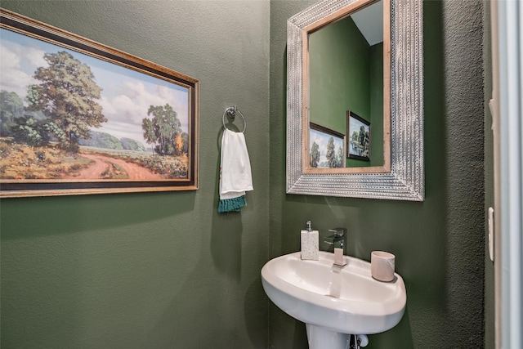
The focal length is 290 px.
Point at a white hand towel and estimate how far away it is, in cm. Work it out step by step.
Position in the image: (234, 172)
Edge pixels: (233, 210), (234, 132)
Span in the image = √((234 − 233)² + (210 − 132)²) = 78 px
Physical span ≈ 35.9 cm
Distance from the camera = focal length × physical span / span in the image = 290 × 35.9 / 78 = 133.5 cm
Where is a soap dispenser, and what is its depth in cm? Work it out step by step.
Position in the image: (310, 243)
Edge pixels: (309, 221), (310, 259)
Span in the image = √((310 − 309)² + (259 − 221)²) = 38 px
Physical span ≈ 17.0 cm
Distance from the camera = focal length × physical span / span in the image = 290 × 17.0 / 38 = 129.7 cm
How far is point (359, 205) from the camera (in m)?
1.193
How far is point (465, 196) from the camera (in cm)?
95.9
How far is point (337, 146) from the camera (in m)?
1.274
